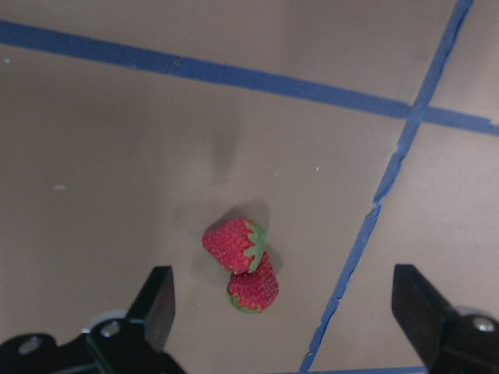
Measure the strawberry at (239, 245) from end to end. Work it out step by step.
Physical span ≈ 3.5 cm
Endpoints: (208, 230), (261, 256)
Apparent span = sqrt((261 - 208)^2 + (256 - 230)^2) = 59 px
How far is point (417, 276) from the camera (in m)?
0.13
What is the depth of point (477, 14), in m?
0.19
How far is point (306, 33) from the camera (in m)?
0.18
